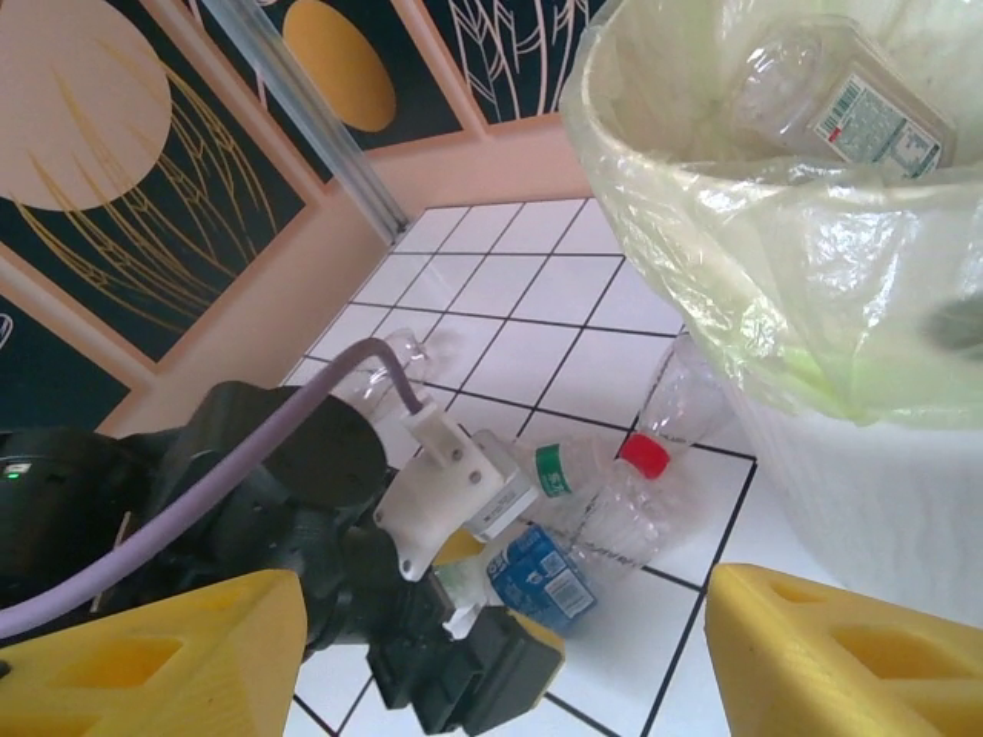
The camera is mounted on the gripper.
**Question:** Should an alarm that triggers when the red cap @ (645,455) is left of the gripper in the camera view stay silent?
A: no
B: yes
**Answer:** B

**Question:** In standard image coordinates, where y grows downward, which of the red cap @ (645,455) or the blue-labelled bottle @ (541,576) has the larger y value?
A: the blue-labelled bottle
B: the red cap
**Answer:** A

